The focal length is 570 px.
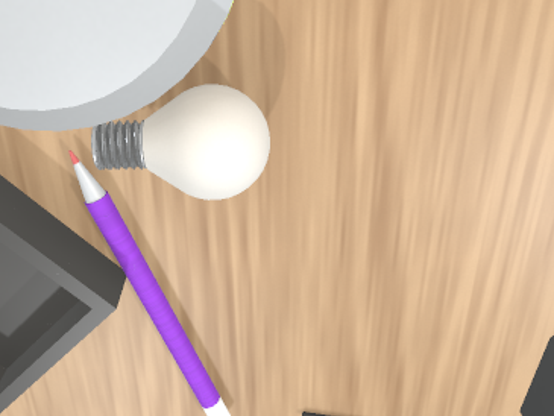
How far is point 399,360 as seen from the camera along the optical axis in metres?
0.27

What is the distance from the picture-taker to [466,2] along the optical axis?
19.6cm

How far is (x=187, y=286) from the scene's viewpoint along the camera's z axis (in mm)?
241

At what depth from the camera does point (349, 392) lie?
27.3cm

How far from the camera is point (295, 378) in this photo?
26.7 cm

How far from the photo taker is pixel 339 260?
9.41 inches

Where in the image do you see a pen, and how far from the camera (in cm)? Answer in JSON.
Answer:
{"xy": [151, 293], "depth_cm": 23.0}

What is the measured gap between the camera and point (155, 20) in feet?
0.21

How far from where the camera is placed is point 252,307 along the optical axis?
0.812 feet

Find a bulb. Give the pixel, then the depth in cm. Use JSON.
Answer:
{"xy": [192, 143], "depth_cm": 17.3}
